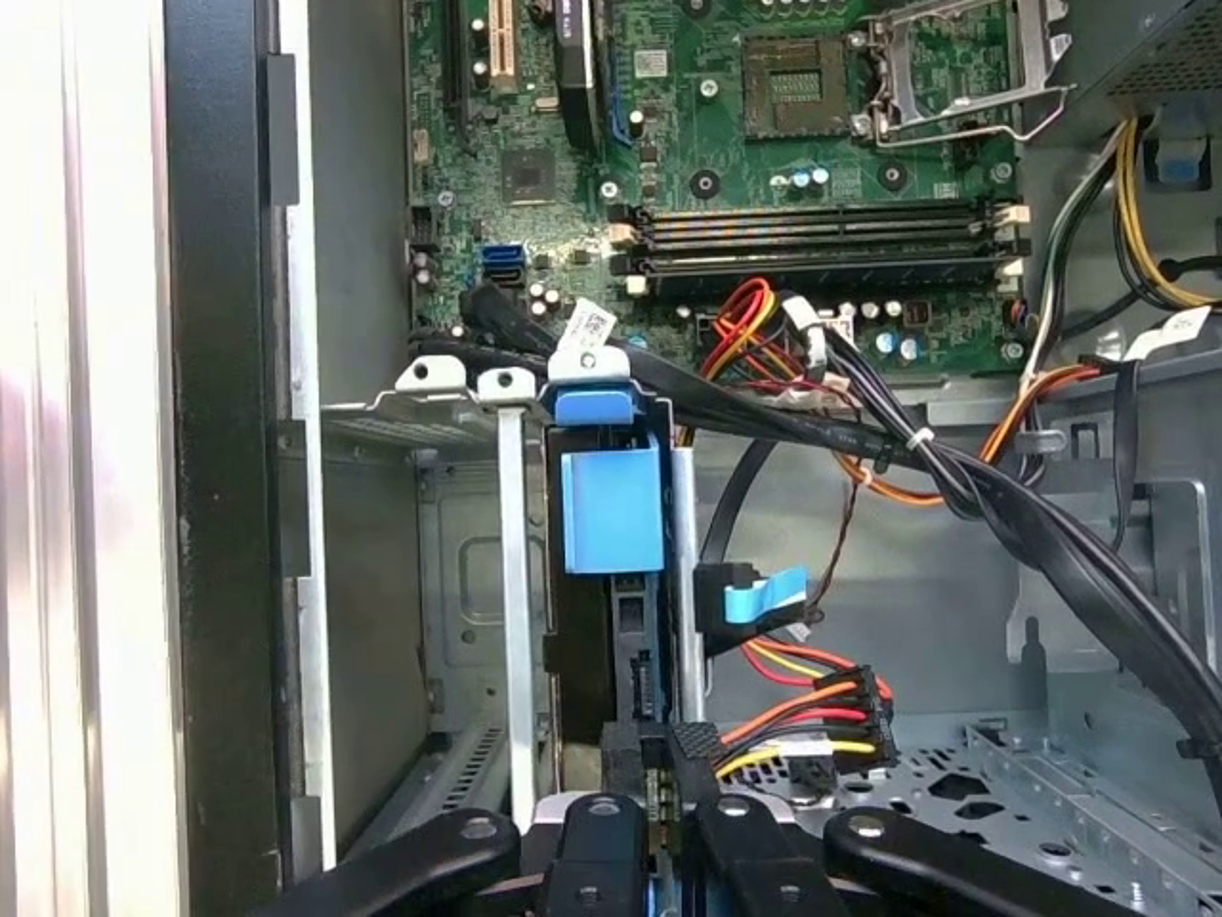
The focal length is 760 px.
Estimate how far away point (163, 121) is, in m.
0.15
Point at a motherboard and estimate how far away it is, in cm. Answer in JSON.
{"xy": [634, 157], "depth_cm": 30.6}
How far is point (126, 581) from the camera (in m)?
0.33
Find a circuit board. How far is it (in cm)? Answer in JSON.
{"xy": [745, 119], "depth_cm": 30.4}
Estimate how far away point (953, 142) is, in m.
0.30
